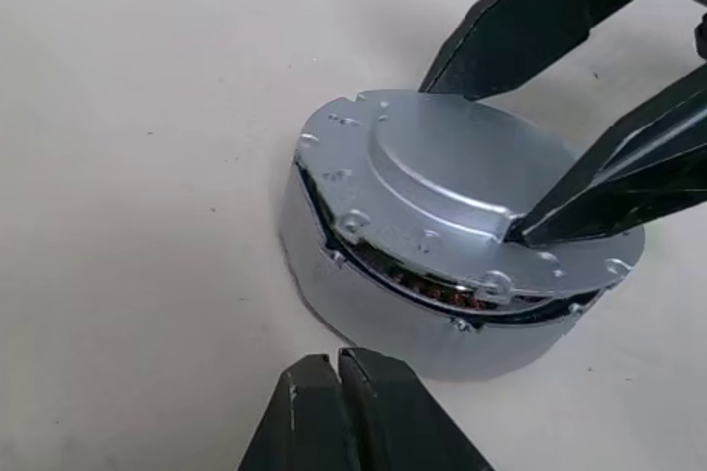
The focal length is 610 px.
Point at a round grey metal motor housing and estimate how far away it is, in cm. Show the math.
Pixel: (410, 183)
Opposite edges: (293, 166), (594, 301)
Size in pixels = sqrt((594 - 293)**2 + (301 - 166)**2) = 330 px
Real size ~ 8.1 cm
Depth = focal length * real size / size in pixels = 610 * 8.1 / 330 = 15.0 cm
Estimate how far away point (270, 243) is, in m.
0.181
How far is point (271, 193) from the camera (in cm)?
19.3
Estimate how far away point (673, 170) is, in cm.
11.8
